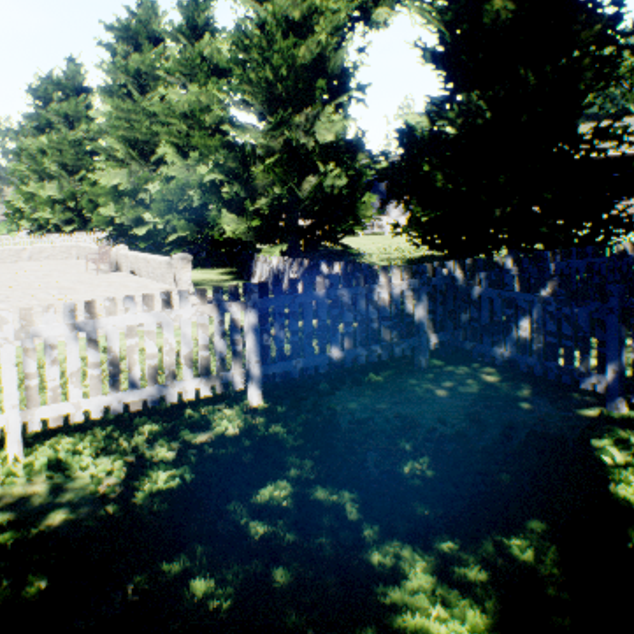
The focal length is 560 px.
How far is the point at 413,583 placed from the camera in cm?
368

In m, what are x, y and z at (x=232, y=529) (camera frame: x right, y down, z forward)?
(-0.63, 1.50, 4.18)

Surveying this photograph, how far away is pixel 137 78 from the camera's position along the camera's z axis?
23.2 metres

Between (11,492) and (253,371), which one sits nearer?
(11,492)

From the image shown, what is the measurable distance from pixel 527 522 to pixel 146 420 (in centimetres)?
377

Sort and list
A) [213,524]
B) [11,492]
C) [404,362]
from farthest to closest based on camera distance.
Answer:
1. [404,362]
2. [11,492]
3. [213,524]

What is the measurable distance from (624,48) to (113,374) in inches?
435

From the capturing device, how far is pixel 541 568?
3.90 metres

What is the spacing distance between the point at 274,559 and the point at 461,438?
2.50 metres

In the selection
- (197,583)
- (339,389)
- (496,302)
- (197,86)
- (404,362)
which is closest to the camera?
(197,583)

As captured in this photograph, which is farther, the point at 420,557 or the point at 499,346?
the point at 499,346

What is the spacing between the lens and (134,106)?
2225 cm

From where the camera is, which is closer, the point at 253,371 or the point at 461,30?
the point at 253,371

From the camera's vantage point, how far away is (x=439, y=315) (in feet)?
27.6

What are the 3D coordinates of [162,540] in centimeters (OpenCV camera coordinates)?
(-110, 154, 401)

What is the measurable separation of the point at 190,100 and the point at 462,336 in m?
15.2

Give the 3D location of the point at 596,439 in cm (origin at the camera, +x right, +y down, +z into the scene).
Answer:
(258, 112, 598)

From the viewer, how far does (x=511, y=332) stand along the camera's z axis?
7.86 m

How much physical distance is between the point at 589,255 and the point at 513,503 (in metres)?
6.90

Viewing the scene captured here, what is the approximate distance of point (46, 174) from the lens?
39768 millimetres

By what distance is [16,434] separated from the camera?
204 inches

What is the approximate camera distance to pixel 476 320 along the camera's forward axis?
837cm

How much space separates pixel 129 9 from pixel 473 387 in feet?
77.3
